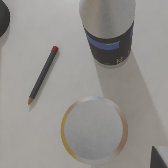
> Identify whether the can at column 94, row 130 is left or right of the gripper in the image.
right
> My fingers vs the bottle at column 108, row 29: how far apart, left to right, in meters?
0.025 right
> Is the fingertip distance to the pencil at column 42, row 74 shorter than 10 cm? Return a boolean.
False
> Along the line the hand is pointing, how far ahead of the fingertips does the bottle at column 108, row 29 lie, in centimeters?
12.6
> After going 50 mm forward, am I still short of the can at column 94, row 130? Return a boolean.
True
